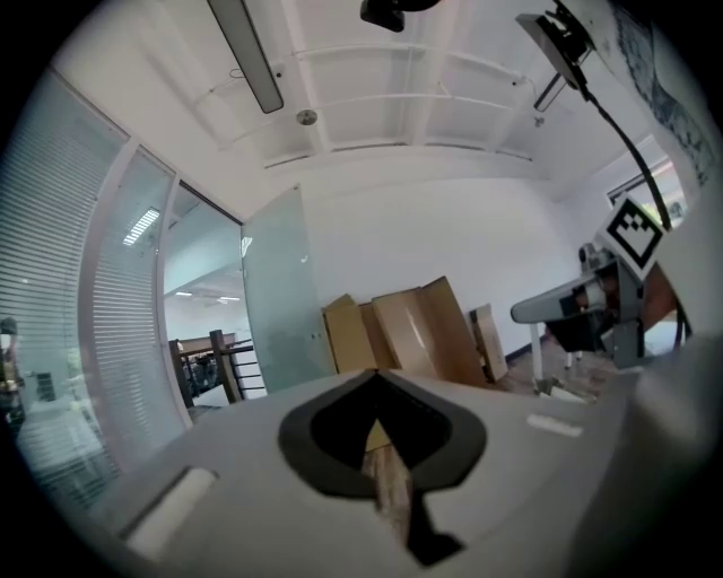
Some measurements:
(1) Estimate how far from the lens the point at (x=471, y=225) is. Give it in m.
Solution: 1.68 m
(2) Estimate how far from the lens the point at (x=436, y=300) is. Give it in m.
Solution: 1.51 m
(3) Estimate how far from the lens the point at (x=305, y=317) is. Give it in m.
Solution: 1.13 m
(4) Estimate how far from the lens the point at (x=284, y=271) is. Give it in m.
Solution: 1.21 m
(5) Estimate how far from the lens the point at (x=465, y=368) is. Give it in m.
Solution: 1.31 m
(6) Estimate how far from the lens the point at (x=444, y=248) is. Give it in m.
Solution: 1.64 m
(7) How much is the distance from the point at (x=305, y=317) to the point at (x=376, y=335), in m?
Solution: 0.57 m
